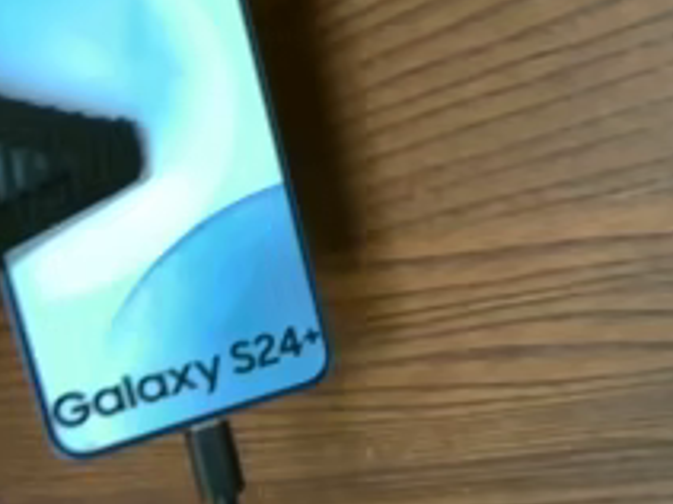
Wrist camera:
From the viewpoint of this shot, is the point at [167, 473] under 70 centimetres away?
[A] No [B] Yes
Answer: B
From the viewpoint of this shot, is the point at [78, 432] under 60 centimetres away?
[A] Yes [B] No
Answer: A
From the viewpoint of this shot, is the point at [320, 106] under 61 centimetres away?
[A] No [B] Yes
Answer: B
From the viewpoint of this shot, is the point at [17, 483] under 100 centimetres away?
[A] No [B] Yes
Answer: B
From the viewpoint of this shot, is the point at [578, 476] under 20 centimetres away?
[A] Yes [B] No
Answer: B
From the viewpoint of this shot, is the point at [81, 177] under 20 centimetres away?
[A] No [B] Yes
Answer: A
